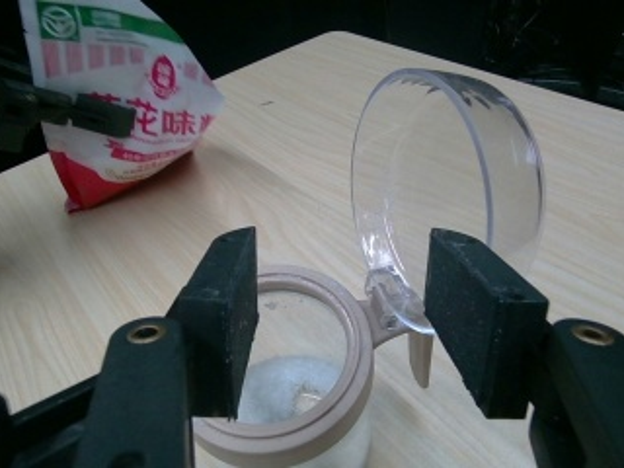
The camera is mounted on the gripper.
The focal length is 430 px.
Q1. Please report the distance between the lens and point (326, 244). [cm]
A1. 32.4 centimetres

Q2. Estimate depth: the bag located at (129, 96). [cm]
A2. 30.7 centimetres

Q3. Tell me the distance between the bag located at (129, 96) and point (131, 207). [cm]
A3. 10.8 centimetres

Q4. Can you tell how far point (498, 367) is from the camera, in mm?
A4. 73 millimetres

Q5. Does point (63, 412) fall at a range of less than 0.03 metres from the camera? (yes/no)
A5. no

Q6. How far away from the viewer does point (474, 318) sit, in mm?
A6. 78 millimetres

